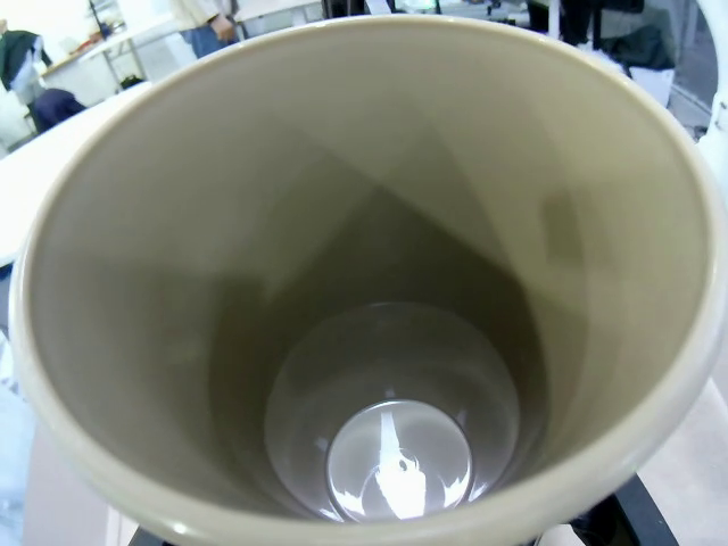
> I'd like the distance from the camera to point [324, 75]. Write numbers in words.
Ten centimetres.
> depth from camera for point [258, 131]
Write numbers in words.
Ten centimetres.
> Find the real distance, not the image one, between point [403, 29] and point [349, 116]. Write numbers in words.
Three centimetres.
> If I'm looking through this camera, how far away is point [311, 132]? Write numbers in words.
Eleven centimetres.
